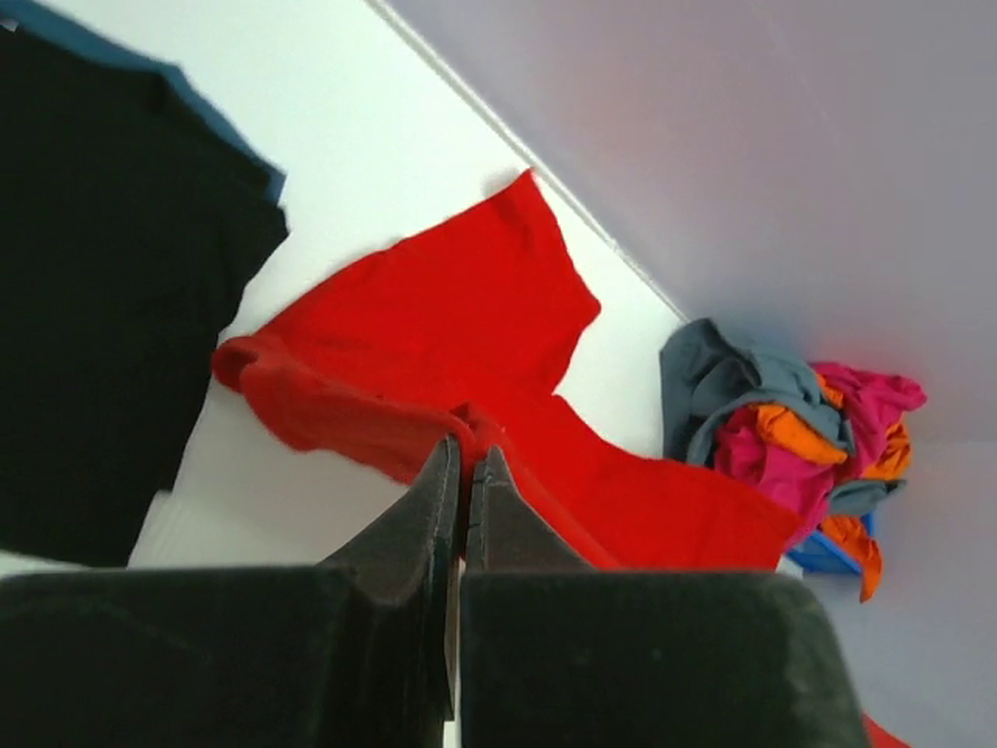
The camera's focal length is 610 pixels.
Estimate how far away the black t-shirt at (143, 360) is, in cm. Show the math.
True span ≈ 24.4 cm
Edges: (143, 72), (143, 521)
Span in pixels = 521 − 72 = 449 px
Depth = focal length × true span / span in pixels = 610 × 24.4 / 449 = 33.1 cm
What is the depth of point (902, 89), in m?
0.456
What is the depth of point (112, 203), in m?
0.307
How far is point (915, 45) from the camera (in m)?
0.428
